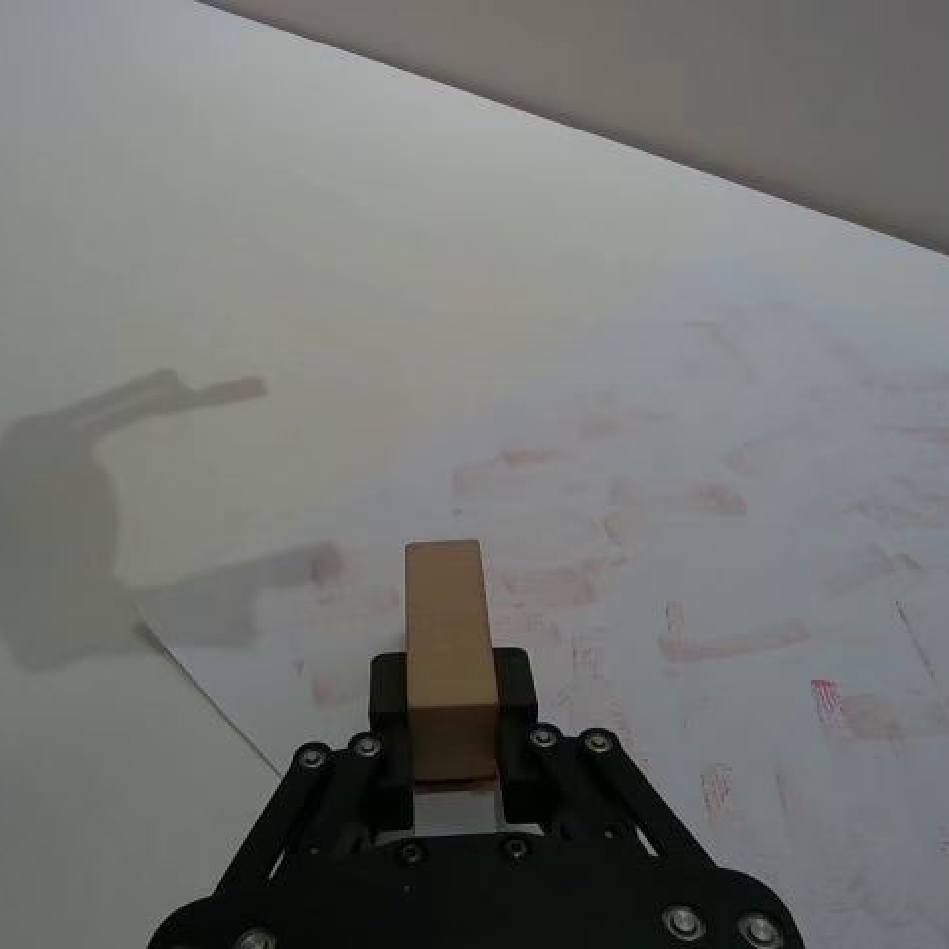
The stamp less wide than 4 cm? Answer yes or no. yes
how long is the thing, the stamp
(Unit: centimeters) 5.3
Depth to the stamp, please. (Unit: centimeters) 16.7
